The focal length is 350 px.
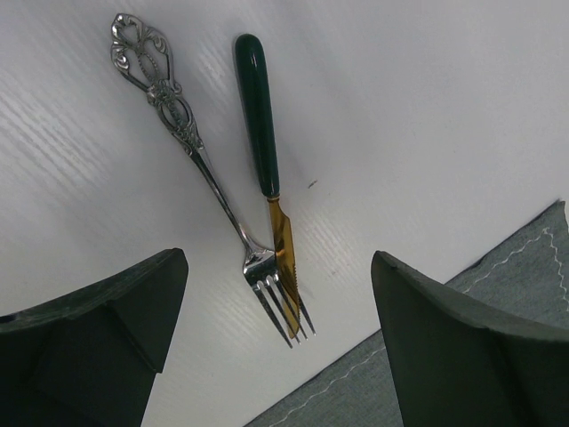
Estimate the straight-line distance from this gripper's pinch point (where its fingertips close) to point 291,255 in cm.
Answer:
7.2

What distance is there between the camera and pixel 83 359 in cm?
7.6

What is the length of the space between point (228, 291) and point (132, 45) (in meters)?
0.147

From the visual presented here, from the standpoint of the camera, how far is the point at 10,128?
15.2 centimetres

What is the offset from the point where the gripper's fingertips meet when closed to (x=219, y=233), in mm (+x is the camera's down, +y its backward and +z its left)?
(-6, -56, 36)

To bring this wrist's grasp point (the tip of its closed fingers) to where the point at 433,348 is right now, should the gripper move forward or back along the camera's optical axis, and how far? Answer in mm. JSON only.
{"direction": "back", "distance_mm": 66}

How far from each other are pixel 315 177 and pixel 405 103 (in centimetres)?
6.9

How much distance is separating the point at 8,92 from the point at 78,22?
42 millimetres

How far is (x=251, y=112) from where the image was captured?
175mm

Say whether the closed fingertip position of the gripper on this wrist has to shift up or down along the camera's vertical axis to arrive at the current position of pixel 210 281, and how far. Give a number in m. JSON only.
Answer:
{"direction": "down", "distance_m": 0.024}

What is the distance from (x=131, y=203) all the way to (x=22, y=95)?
2.55 inches

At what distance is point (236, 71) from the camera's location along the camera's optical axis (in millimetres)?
170

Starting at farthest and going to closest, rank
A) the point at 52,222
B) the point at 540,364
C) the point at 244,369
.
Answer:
the point at 244,369 → the point at 52,222 → the point at 540,364

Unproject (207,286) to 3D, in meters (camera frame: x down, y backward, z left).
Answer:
(0.043, -0.219, 0.051)

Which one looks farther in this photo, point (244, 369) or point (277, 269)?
point (244, 369)

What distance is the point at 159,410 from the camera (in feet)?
0.828

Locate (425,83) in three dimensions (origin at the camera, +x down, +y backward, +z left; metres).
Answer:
(-0.079, -0.204, -0.081)

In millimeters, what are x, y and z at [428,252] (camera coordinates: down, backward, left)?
(27, -266, -108)

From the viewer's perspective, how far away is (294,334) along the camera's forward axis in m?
0.260

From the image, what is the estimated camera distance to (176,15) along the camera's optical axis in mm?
153

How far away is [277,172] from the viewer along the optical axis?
0.194 metres

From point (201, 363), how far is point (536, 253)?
300mm

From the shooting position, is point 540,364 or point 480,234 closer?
point 540,364

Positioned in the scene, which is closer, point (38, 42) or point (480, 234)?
point (38, 42)

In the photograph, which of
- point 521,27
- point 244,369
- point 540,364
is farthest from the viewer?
point 244,369

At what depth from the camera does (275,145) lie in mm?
188

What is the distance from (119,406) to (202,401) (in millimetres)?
193
